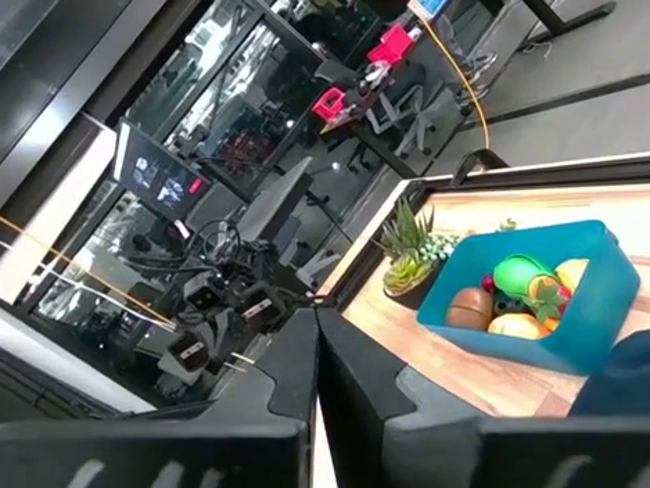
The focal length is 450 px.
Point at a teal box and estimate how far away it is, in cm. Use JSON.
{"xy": [571, 351], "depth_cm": 36.2}
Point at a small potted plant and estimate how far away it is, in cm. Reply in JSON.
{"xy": [417, 248], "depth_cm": 60.6}
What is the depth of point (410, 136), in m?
3.560
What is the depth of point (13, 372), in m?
0.761
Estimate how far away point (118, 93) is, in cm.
348.3
